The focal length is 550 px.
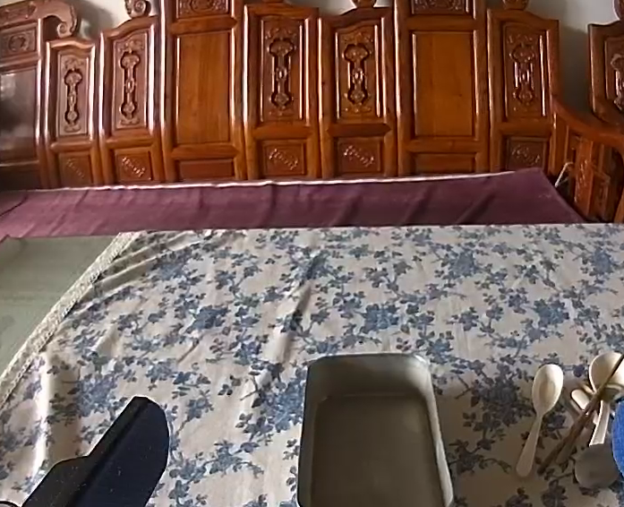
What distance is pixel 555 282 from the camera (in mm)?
757

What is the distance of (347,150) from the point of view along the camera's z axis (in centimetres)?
157.7

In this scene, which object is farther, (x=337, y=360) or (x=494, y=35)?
(x=494, y=35)

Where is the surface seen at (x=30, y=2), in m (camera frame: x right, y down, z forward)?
(-0.999, -0.842, 1.581)

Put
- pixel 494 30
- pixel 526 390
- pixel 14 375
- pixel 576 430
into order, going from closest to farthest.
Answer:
pixel 576 430 < pixel 526 390 < pixel 14 375 < pixel 494 30

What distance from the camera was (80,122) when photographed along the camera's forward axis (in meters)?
1.67

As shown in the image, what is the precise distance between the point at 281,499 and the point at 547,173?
1.33m

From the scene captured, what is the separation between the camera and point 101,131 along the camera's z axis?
1660 millimetres

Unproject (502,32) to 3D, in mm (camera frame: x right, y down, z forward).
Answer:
(537, -643, 1435)

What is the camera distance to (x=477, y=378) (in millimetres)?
588

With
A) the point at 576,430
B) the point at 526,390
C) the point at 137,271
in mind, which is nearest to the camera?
the point at 576,430

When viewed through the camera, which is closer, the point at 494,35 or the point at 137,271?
the point at 137,271

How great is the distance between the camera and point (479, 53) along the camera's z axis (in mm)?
1458

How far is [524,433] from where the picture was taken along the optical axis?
1.648ft

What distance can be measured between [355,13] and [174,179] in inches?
29.01

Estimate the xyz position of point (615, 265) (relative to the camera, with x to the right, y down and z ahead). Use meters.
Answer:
(0.481, 0.021, 0.784)

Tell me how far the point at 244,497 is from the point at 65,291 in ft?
1.73

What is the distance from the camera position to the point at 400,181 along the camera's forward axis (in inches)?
59.29

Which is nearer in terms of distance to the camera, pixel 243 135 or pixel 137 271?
pixel 137 271

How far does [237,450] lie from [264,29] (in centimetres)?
132.1

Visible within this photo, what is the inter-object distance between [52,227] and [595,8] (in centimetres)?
171.1

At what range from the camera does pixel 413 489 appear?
45.7 cm

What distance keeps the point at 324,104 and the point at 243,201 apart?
1.250 ft
